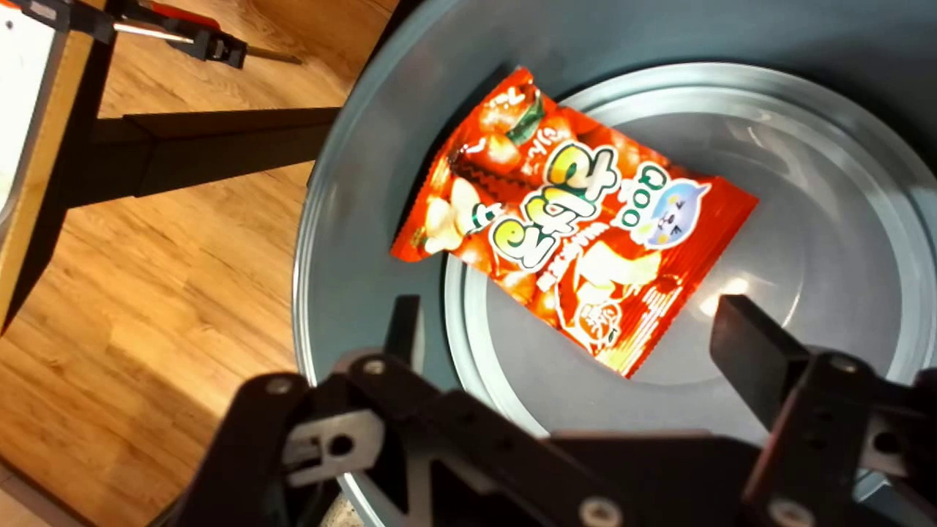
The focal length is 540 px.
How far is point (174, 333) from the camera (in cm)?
153.3
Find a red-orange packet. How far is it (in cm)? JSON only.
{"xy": [596, 229], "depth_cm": 23.3}
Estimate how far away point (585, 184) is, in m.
0.223
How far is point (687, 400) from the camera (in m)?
0.287
